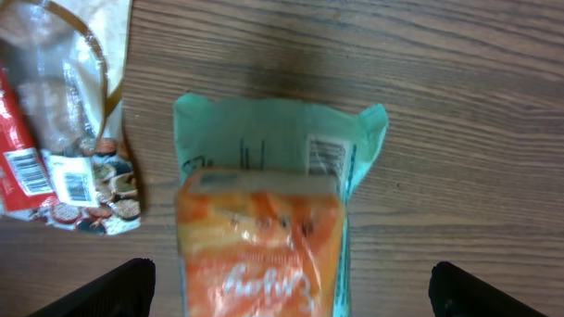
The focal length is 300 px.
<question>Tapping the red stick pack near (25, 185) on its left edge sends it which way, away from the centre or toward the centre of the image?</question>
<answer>Toward the centre</answer>
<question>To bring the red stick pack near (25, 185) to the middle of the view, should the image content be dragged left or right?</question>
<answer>Right</answer>
